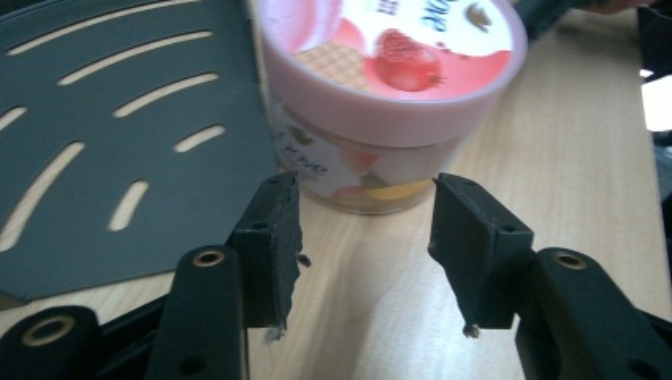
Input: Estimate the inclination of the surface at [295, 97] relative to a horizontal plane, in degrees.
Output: 88
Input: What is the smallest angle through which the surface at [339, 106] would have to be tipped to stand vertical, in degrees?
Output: 2
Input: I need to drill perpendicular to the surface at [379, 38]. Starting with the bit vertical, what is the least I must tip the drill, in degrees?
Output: 10
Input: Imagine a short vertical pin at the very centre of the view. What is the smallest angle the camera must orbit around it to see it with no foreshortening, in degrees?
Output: 58
